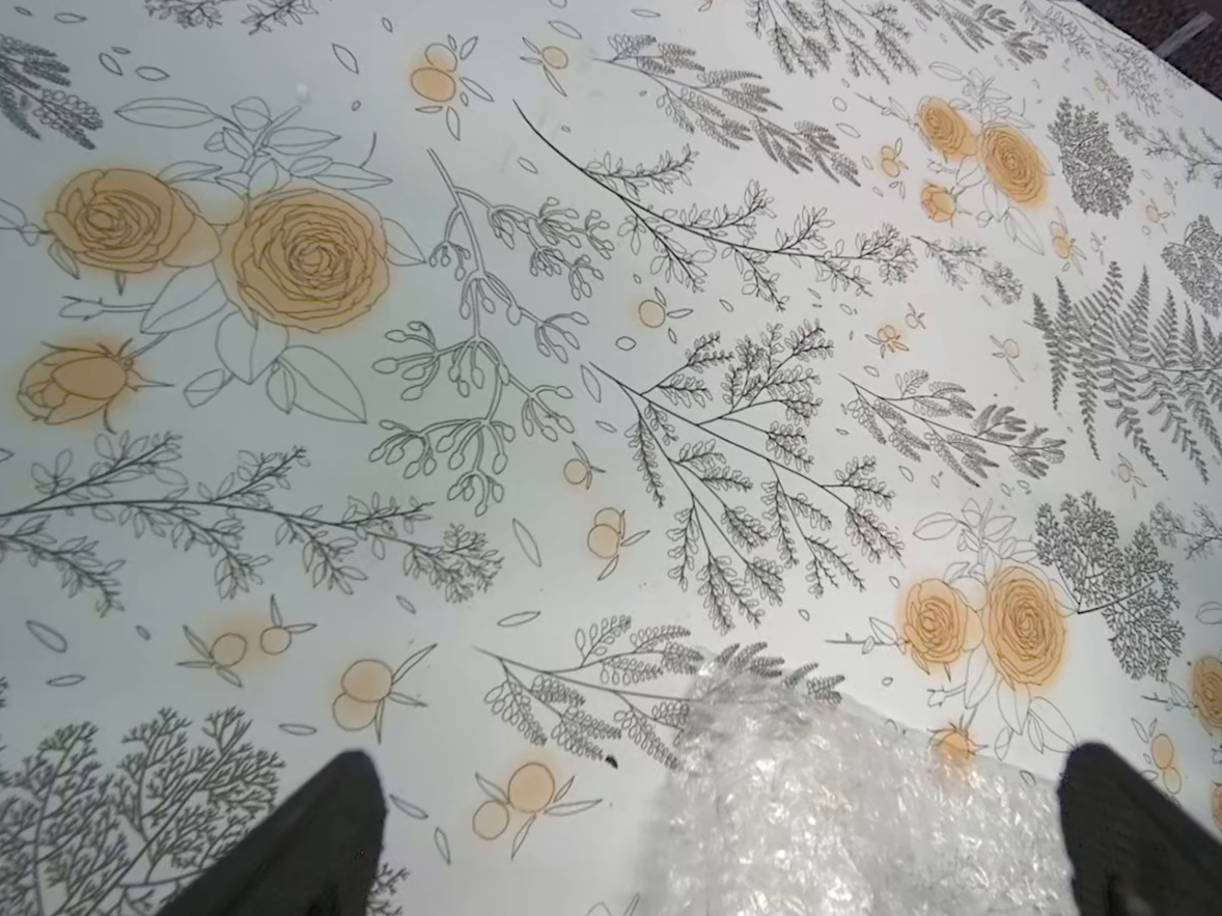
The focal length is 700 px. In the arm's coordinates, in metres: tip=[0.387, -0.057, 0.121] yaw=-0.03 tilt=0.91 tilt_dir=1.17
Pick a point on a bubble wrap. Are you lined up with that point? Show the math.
Bubble wrap: at (864, 870)
Spot straight below the gripper: (546, 722)
Error right in the image ≈ 0.096 m
Error up in the image ≈ -0.040 m
Image right, in the arm's axes = (cos(yaw), sin(yaw)) = (cos(-0.03), sin(-0.03)) = (1.000, -0.030)
Image up, in the arm's axes = (-sin(yaw), cos(yaw)) = (0.030, 1.000)
Move = error right · image right + error up · image up = 0.096 · (1.000, -0.030) + (-0.040) · (0.030, 1.000) = (0.095, -0.043) m
New position = tip + move = (0.387, -0.057) + (0.095, -0.043) = (0.482, -0.100) m
Length of the move = √(0.095² + (-0.043)²) = 0.104 m
Lined up (within 0.02 m)? 0.104 ≥ 0.02, so no
